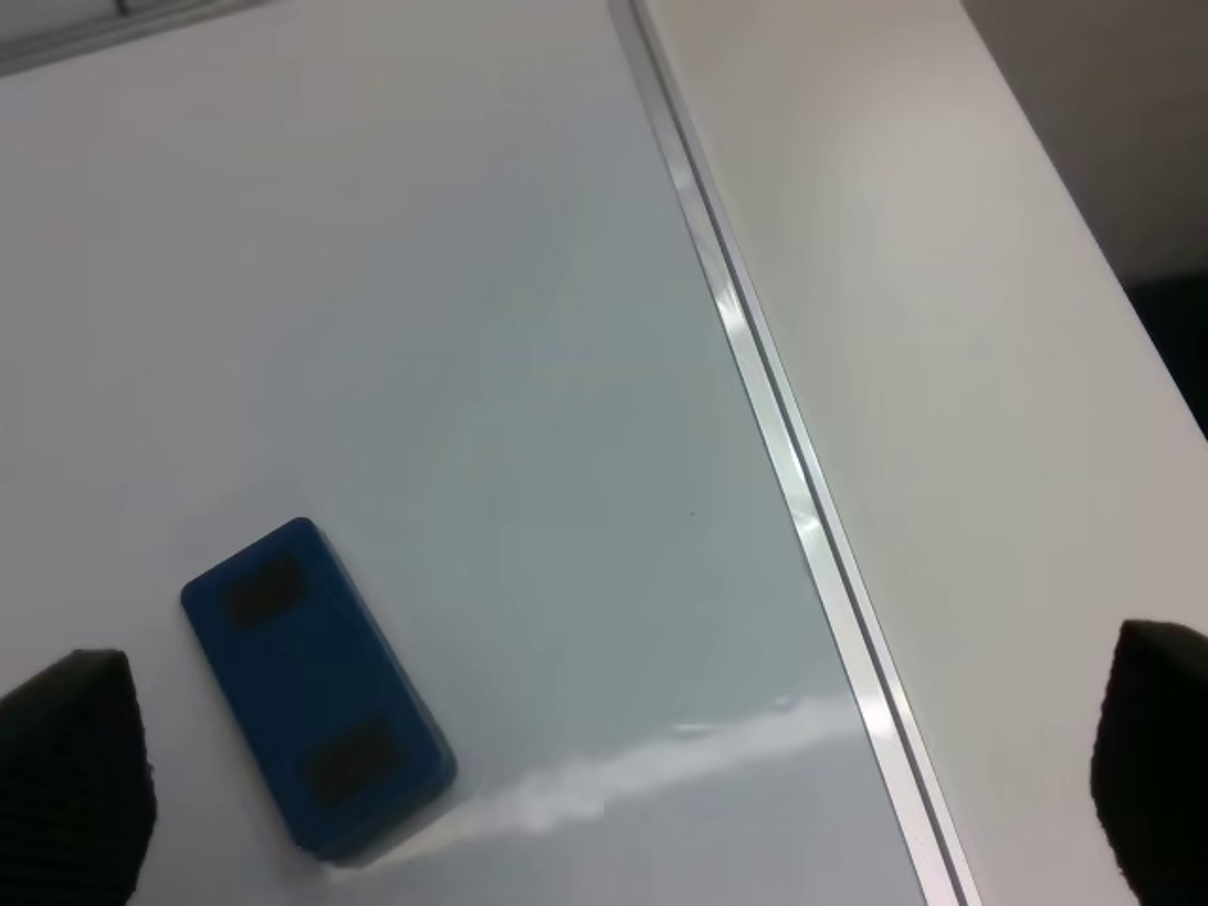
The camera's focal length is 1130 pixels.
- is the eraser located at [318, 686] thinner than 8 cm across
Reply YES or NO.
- YES.
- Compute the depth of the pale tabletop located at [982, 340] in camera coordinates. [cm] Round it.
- 45 cm.
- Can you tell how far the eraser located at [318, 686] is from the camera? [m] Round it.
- 0.40 m.
